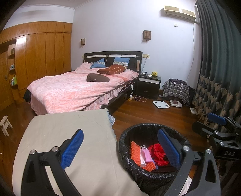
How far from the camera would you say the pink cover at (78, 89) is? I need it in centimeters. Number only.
91.5

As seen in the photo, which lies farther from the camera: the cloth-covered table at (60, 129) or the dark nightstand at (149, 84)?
dark nightstand

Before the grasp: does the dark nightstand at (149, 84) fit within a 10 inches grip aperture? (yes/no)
No.

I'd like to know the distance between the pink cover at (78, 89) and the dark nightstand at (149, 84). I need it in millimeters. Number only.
1443

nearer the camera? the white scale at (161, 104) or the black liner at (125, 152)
black liner

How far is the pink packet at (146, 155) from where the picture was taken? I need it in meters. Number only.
0.379

